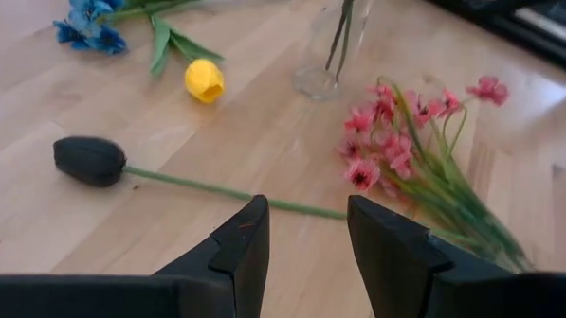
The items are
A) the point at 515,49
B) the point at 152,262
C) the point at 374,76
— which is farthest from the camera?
the point at 515,49

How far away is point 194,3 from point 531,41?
524 millimetres

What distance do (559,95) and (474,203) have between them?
32.6cm

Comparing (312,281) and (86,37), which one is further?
(86,37)

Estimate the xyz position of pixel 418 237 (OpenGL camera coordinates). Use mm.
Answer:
(32, -18, -72)

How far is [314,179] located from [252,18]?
0.23 metres

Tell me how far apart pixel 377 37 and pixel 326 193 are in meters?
0.27

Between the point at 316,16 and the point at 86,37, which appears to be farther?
the point at 316,16

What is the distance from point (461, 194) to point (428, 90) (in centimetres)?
16.1

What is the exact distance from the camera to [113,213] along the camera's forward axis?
0.21 meters

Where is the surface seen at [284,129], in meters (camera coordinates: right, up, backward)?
(0.001, 0.028, -0.293)

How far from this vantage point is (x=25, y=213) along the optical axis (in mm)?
199

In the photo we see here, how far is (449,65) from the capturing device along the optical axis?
427mm

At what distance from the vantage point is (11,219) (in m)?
0.20

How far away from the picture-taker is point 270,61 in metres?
0.34

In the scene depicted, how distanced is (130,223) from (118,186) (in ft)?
0.10

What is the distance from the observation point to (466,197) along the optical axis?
274 mm

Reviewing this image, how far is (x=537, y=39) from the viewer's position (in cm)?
49.9

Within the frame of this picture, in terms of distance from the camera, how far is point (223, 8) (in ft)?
1.24

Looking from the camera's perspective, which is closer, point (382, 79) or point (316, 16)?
point (382, 79)

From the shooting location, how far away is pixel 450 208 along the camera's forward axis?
0.26 metres

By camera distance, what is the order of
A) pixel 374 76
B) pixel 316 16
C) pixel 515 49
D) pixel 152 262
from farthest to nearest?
pixel 515 49 > pixel 316 16 > pixel 374 76 > pixel 152 262

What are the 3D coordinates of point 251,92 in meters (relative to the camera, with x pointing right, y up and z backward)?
(-0.032, 0.067, -0.309)
